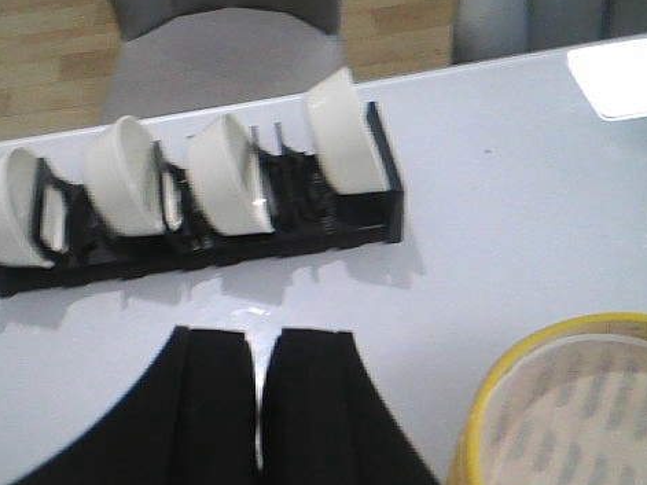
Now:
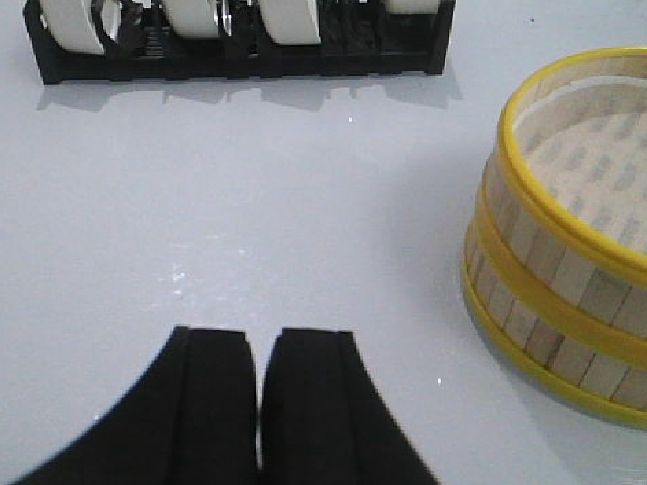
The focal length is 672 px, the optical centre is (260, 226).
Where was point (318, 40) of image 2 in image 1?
[268, 229]
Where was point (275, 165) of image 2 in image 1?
hidden
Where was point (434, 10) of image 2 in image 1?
[383, 189]
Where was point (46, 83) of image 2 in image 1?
[0, 296]
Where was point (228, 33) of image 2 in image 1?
[175, 224]
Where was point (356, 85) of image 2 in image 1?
[317, 264]
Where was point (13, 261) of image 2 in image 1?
out of view
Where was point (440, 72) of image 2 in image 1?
[399, 239]
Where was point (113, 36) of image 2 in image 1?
[57, 242]
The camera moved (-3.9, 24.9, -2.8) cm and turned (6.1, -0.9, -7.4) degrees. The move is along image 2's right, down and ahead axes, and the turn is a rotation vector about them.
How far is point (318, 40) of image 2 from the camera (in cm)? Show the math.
Match in image 1: (268, 229)
Lens distortion: small
With the camera's turn undone = (268, 229) rotated by (-6.1, 0.9, 7.4) degrees = (274, 302)
Shift in y = 302 - 40 = 262 px
Pixels from centre = 302 - 226 = 76 px
Depth = (focal length × move down - pixels from centre × move ahead) / shift = (672 × 24.9 - 76 × (-2.8)) / 262 = (16732.8 - (-212.8)) / 262 = 16945.6 / 262 = 64.7 cm
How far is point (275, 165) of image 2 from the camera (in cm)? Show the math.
Match in image 1: hidden, so can't triangulate
Depth ≈ 58.3 cm
